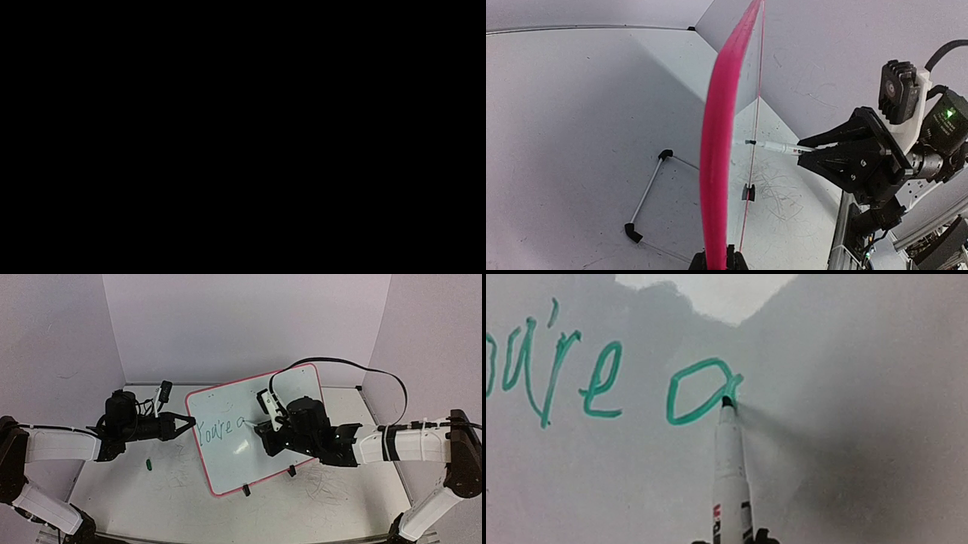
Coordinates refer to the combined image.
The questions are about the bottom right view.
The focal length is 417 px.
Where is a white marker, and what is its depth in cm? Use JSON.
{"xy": [731, 481], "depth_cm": 11.0}
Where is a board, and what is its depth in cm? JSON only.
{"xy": [922, 300], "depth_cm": 11.1}
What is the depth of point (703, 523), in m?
0.152
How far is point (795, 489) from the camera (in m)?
0.137
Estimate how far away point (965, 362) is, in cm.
11.2
